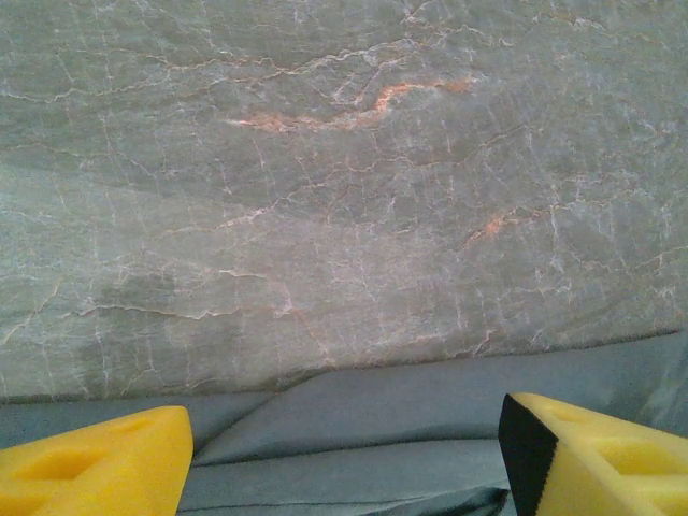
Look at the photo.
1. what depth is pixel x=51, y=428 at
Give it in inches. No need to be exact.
around 7 inches
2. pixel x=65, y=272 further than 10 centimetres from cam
yes
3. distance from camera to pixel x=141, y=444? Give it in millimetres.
around 73 millimetres
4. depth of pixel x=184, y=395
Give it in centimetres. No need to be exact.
around 20 centimetres
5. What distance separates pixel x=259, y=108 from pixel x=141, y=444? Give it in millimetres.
around 193 millimetres
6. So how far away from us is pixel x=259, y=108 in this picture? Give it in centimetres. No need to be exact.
around 23 centimetres
